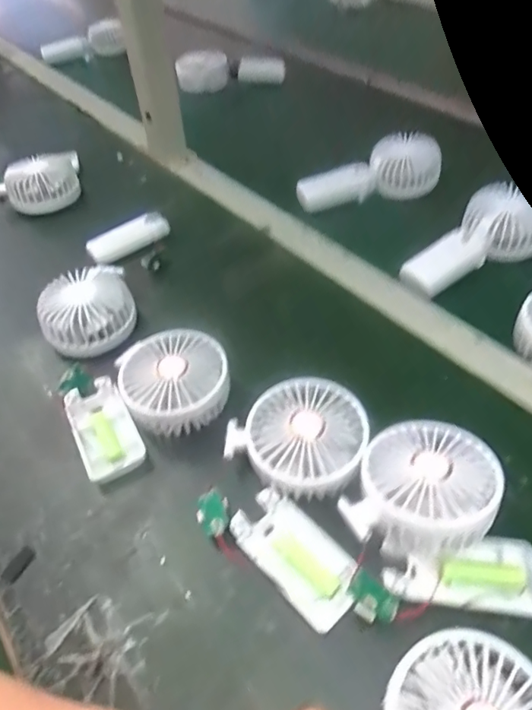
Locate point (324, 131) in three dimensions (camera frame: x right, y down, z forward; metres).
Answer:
(0.105, -0.405, 0.942)

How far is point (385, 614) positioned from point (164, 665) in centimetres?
13.9

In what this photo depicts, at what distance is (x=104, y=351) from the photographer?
49.1cm

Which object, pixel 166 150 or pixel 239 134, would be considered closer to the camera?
pixel 166 150

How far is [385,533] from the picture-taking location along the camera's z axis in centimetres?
34.4

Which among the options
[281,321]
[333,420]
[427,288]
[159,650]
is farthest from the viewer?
[281,321]

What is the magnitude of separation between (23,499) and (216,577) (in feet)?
0.542

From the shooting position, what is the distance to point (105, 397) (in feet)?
1.475

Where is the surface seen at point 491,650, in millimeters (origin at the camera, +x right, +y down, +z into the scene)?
(119, 155, 274)

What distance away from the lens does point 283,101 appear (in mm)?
924

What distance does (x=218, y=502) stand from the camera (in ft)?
1.192

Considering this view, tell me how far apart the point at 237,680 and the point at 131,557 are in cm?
10.6

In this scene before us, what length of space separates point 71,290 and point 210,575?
0.295m

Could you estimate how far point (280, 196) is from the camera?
3.361 ft

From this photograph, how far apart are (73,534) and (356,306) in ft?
1.164

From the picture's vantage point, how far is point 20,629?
34.0cm

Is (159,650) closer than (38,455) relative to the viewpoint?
Yes

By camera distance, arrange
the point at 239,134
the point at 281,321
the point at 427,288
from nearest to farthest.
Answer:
the point at 427,288, the point at 281,321, the point at 239,134

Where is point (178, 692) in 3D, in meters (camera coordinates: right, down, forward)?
(-0.052, 0.202, 0.311)

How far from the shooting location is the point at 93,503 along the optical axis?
0.393 meters

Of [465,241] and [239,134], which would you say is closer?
[465,241]

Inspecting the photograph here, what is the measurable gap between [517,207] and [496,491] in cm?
35.8

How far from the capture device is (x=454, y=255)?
0.538 m
